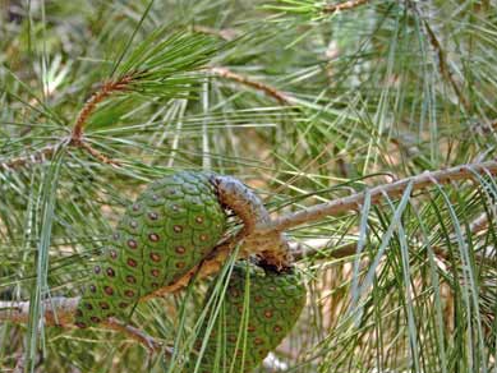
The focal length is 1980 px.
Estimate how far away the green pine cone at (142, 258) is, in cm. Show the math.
Opposite edges: (213, 175), (80, 326)
Actual size: about 8.3 cm
Size in pixels = sqrt((213 - 80)^2 + (326 - 175)^2) = 201 px
Distance from the camera = focal length * actual size / size in pixels = 1980 * 8.3 / 201 = 81.8 cm
